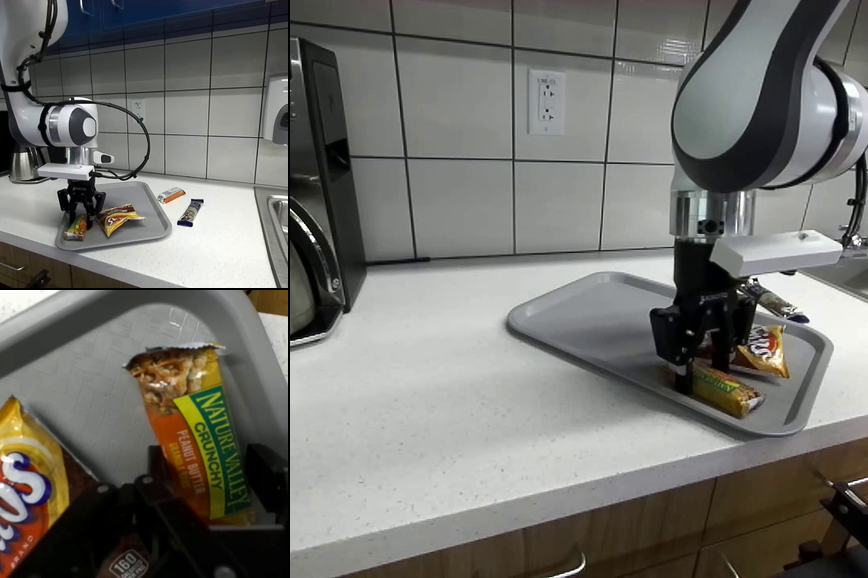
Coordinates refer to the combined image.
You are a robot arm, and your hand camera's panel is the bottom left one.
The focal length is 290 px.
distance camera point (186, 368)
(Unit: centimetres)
13.7

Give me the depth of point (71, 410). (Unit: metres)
0.169

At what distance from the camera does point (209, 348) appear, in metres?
0.137

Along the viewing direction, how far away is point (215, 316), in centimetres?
15.2

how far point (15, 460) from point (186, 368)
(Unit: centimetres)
9.3

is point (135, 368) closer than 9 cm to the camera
no

